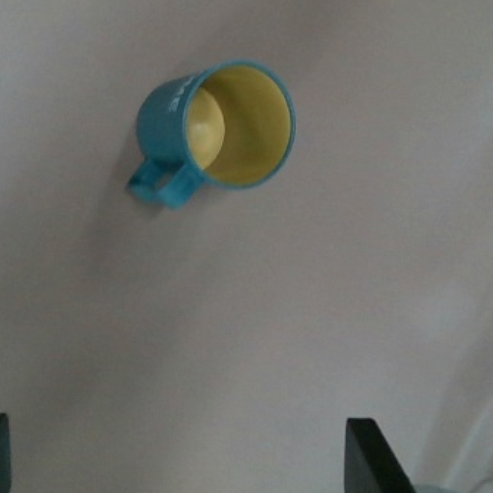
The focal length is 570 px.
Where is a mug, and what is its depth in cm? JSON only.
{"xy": [215, 125], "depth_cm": 44.4}
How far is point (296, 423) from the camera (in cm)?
53.0
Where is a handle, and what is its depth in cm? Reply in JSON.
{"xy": [186, 180], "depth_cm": 37.1}
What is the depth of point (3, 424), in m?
0.15
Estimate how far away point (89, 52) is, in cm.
41.2
